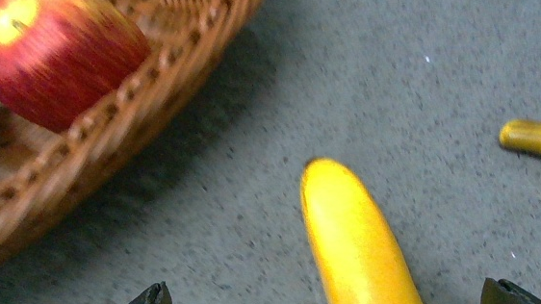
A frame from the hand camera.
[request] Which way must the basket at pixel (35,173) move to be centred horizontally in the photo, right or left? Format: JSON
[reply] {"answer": "right"}
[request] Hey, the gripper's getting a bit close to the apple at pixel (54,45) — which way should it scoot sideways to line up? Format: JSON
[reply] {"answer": "left"}
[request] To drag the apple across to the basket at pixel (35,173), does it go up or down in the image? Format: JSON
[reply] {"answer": "down"}
